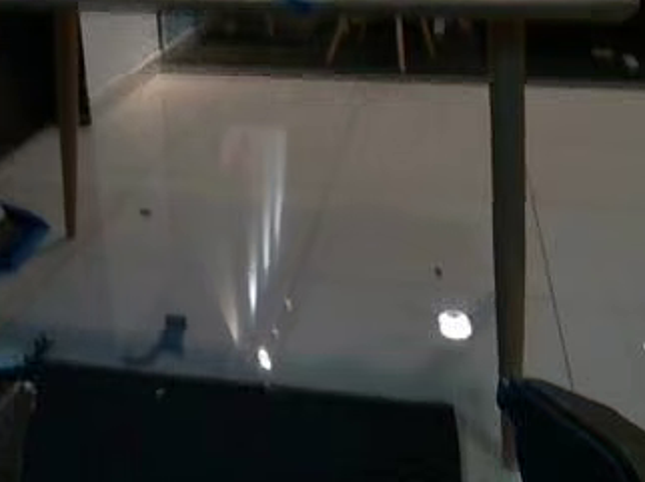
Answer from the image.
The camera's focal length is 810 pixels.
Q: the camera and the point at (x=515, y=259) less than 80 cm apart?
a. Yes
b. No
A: b. No
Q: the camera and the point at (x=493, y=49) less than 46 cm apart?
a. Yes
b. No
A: b. No
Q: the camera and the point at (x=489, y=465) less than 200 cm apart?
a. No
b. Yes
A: b. Yes
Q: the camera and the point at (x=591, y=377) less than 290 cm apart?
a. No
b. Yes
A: b. Yes
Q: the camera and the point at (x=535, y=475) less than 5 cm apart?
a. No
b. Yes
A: a. No
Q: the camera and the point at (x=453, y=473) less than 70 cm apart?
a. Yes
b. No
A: b. No
